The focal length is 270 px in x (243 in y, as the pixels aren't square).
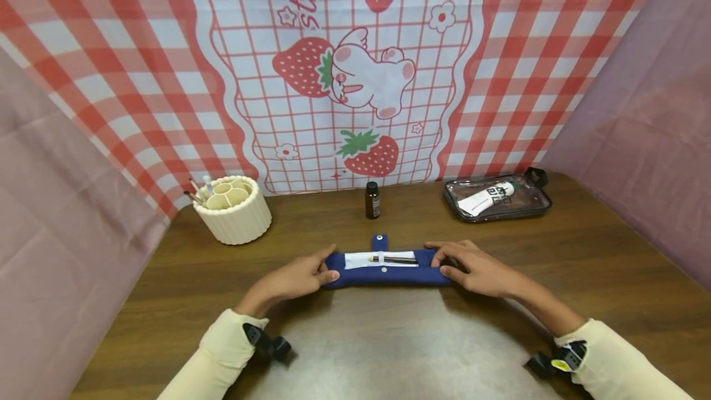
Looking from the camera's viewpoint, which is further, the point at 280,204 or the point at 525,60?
the point at 280,204

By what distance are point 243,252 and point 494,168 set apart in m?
0.662

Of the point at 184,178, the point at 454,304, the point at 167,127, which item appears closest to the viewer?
the point at 454,304

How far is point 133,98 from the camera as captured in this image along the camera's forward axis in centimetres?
46.3

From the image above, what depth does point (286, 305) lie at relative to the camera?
0.472 metres

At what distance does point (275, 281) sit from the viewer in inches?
15.45

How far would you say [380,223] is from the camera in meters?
0.607

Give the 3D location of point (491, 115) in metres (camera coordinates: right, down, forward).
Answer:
(0.304, -0.210, 0.599)

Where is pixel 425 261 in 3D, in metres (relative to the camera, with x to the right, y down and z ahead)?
(0.133, 0.129, 0.502)

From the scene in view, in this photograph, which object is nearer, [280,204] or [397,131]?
[397,131]

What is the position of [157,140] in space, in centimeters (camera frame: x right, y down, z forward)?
(-39.1, -13.0, 53.0)

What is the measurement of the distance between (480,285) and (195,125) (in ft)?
1.932

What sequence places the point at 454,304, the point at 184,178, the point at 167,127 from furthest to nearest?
the point at 184,178 → the point at 167,127 → the point at 454,304

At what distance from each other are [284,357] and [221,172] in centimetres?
44.1

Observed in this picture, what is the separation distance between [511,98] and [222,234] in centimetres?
67.8

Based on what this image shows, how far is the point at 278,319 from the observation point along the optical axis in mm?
454

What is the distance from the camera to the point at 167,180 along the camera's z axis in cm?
59.4

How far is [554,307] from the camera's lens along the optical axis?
357mm

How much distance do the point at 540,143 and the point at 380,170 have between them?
0.406 meters

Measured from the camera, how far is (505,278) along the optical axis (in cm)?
38.7

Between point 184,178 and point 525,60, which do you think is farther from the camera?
point 184,178

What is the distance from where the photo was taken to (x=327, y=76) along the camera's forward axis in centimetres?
46.9

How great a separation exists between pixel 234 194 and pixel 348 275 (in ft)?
0.910
